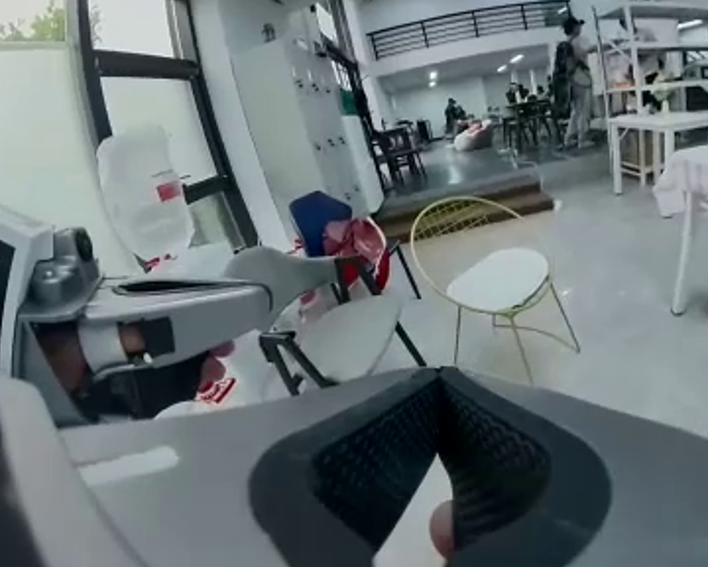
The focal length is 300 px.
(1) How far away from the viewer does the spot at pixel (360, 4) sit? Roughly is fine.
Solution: Looks like 374 cm.
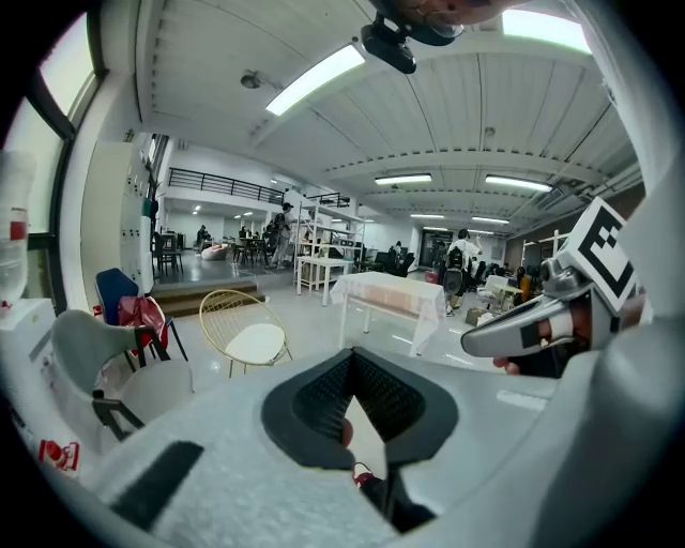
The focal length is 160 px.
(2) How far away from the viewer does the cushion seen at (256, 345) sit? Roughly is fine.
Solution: Looks like 80 cm.
